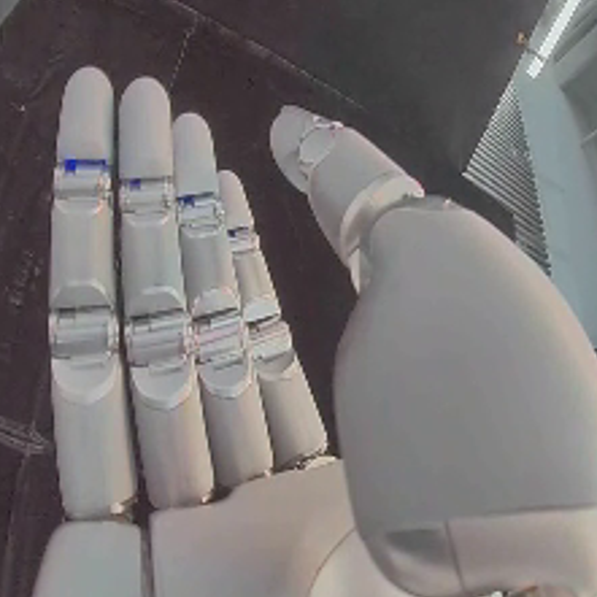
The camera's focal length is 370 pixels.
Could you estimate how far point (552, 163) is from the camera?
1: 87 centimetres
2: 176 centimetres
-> 2
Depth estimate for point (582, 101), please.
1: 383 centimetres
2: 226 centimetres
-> 2
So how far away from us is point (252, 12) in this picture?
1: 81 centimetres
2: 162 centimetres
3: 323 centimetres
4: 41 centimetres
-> 1
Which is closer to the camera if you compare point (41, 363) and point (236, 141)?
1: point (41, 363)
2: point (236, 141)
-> 1
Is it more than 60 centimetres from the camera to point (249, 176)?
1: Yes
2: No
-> 1
